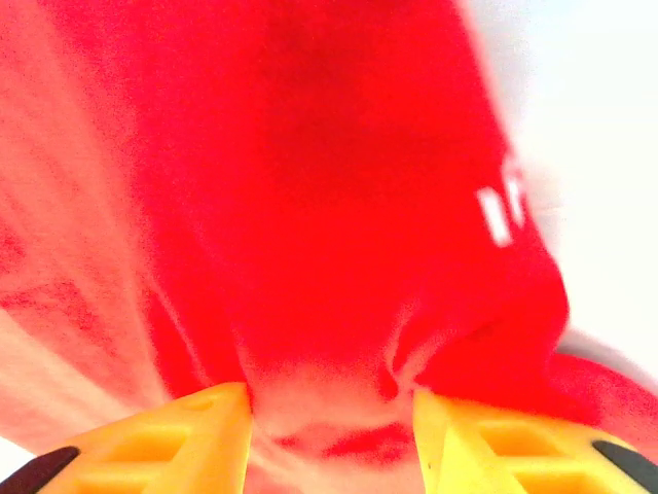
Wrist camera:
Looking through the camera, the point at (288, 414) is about 9.6cm away.
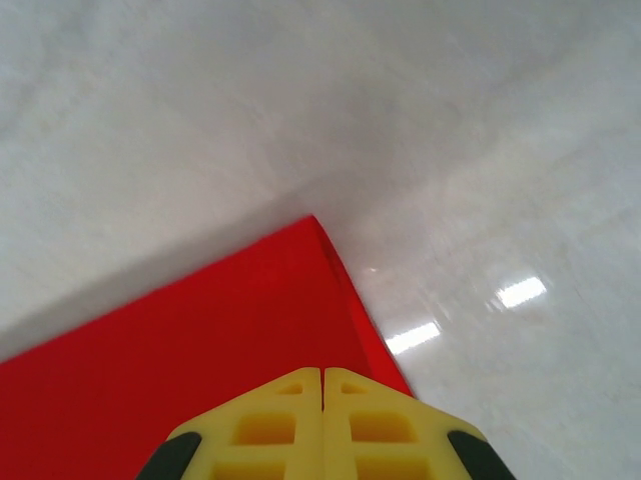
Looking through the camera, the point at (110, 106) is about 12.8cm away.
